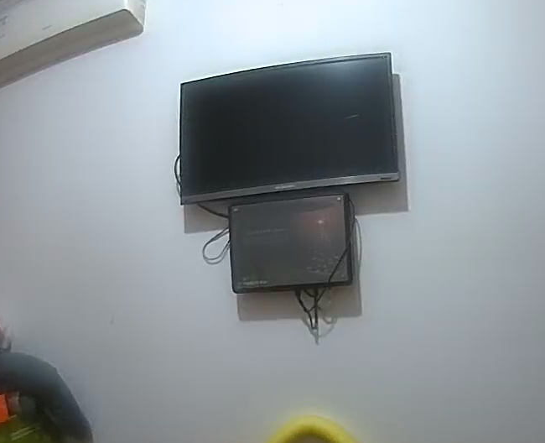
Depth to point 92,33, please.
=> around 6.3 feet
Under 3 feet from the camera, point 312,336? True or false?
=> false
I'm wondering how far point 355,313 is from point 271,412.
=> around 1.4 feet
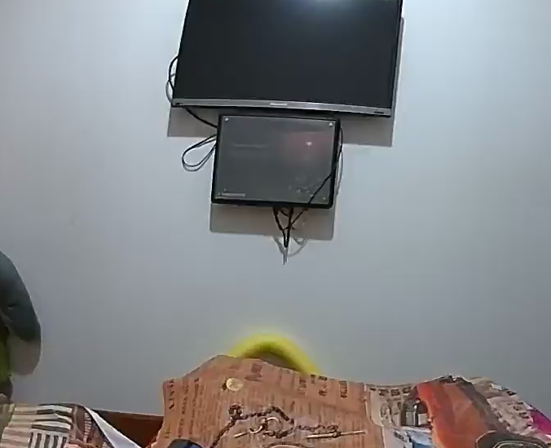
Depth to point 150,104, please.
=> around 5.5 feet
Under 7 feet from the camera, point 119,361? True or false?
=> true
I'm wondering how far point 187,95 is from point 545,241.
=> around 4.3 feet
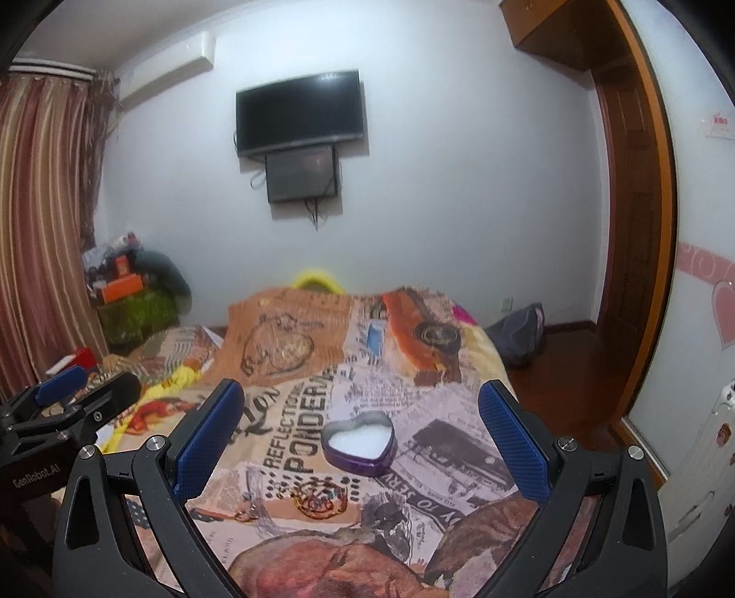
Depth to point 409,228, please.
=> around 5.0 feet
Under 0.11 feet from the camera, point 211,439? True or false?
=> false
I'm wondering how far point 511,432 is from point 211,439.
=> around 0.4 feet
